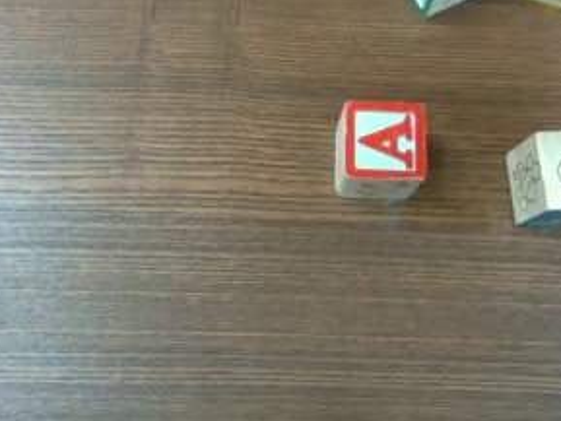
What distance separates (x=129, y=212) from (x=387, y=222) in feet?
0.34

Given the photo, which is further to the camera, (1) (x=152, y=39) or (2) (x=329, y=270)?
(1) (x=152, y=39)

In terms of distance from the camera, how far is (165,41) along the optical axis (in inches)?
10.46

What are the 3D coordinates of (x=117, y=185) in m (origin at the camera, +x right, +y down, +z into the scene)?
(-0.064, -0.010, 0.252)

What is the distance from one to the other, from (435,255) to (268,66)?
10.3 cm

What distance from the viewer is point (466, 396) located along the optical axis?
0.24m

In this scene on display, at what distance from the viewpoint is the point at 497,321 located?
24.3cm

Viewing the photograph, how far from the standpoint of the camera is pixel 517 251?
249mm

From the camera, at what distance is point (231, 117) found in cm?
25.9

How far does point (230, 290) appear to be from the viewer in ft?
0.80

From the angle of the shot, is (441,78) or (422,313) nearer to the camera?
(422,313)

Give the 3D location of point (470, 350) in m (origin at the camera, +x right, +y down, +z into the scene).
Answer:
(0.073, 0.054, 0.240)

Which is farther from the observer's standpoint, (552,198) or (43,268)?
(43,268)

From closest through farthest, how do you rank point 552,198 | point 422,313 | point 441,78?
1. point 552,198
2. point 422,313
3. point 441,78

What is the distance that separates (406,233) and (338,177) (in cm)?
3.6

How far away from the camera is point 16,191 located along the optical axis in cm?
25.0

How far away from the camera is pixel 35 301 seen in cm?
24.1

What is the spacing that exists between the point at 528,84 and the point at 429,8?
0.174 feet

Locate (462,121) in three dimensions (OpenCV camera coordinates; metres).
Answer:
(0.076, -0.037, 0.261)

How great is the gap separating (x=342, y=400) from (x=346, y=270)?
4.9 cm

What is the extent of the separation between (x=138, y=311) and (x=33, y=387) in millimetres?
47

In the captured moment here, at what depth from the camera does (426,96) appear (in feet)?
0.86

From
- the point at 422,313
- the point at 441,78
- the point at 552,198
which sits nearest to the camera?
the point at 552,198
